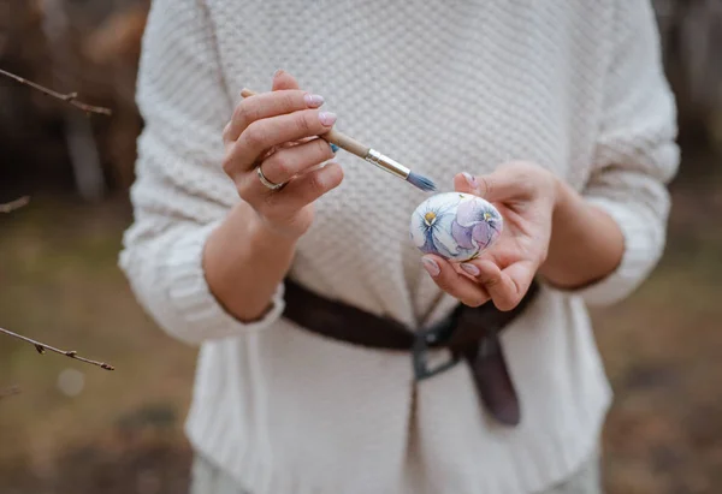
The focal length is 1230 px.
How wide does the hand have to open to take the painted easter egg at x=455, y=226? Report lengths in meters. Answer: The width across the painted easter egg at x=455, y=226 works out to 0.043 meters.
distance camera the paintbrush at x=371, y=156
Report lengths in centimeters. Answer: The paintbrush at x=371, y=156 has a depth from the camera of 75.3 centimeters.
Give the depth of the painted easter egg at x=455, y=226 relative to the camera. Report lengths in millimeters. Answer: Measured from the camera, the painted easter egg at x=455, y=226 is 776 millimeters away.
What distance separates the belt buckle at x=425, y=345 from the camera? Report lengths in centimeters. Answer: The camera sees the belt buckle at x=425, y=345 at a depth of 91.7 centimeters.
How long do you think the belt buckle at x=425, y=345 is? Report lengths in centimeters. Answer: Tip to tip, the belt buckle at x=425, y=345 measures about 5.2 centimeters.
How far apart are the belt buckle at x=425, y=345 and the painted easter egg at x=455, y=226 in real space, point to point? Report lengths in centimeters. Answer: Straight-line distance, the belt buckle at x=425, y=345 to the painted easter egg at x=455, y=226: 16.5 centimeters.
